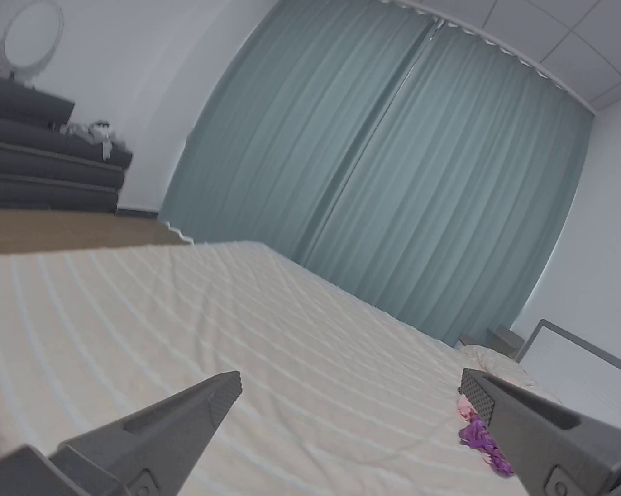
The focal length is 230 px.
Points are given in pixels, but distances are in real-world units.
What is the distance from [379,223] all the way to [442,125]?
35.95 inches

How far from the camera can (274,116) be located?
1.83m

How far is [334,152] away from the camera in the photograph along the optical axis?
1711 mm

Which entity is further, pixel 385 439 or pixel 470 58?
pixel 470 58

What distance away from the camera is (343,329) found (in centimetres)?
87.7

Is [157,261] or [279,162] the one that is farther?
[279,162]

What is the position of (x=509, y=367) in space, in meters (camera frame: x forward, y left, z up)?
(0.953, -1.135, -0.696)

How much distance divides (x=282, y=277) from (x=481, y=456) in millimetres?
1038

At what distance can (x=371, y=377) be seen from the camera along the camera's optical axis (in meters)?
0.63

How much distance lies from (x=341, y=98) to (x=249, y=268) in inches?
58.97

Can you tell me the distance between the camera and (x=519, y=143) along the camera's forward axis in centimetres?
130.2

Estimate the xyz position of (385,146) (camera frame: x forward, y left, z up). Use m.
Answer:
(1.603, -0.535, 0.758)

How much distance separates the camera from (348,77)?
1.65m

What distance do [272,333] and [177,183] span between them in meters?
2.08

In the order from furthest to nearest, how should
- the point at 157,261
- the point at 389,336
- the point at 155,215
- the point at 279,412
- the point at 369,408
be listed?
the point at 155,215 > the point at 389,336 > the point at 157,261 > the point at 369,408 > the point at 279,412

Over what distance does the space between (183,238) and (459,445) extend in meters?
2.40

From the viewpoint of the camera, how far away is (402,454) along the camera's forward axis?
35.7 centimetres

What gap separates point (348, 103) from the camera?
5.461ft

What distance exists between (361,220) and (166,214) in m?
1.88

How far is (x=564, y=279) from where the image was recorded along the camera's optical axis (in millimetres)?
1026

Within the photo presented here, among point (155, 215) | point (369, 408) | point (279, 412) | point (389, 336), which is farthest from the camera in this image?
point (155, 215)

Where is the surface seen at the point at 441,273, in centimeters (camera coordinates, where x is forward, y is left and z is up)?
(152.9, -95.0, -18.3)

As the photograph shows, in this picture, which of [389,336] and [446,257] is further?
[446,257]
